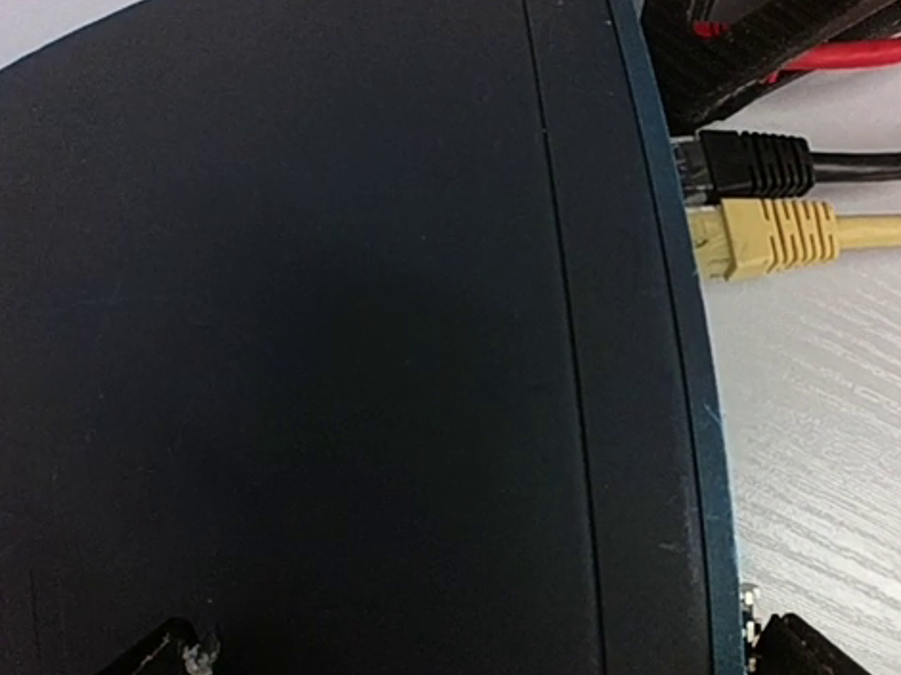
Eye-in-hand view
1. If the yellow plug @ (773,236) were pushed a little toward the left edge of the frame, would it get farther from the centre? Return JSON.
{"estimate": "no"}
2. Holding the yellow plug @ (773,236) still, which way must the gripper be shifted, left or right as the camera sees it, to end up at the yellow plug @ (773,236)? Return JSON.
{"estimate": "right"}
